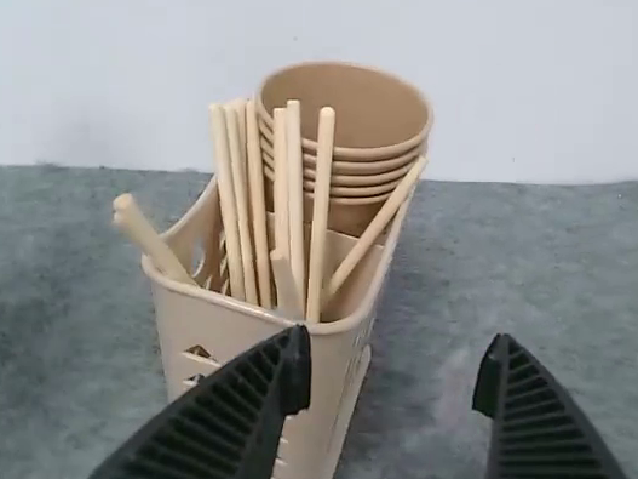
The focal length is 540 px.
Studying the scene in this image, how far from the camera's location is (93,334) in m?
0.351

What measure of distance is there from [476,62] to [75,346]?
1.243 feet

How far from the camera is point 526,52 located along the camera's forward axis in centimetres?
46.7

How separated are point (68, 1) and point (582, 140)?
0.465 meters

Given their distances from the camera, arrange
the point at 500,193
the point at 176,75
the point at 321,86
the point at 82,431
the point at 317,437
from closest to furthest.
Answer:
the point at 317,437, the point at 321,86, the point at 82,431, the point at 176,75, the point at 500,193

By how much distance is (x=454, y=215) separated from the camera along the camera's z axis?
1.625 feet

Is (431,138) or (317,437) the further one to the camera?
(431,138)

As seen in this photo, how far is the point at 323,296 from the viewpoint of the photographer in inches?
9.13

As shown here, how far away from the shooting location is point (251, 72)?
45.4 centimetres

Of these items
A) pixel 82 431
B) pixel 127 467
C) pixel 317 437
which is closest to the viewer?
pixel 127 467

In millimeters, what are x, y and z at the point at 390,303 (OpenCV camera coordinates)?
(52, 47, 397)

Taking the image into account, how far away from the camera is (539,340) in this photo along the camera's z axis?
381 mm

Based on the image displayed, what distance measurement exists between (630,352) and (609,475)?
1.155 ft

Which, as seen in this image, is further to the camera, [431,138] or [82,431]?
[431,138]

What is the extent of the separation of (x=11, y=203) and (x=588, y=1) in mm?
493

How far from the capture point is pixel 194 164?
50.1cm

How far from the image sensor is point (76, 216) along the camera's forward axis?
43.8cm

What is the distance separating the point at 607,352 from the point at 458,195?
20.2 cm

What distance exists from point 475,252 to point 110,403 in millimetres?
296

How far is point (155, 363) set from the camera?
33.7 centimetres

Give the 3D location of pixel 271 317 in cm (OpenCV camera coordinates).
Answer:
(-1.4, 2.4, 16.8)

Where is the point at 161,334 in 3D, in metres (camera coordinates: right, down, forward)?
(-0.055, 0.033, 0.197)
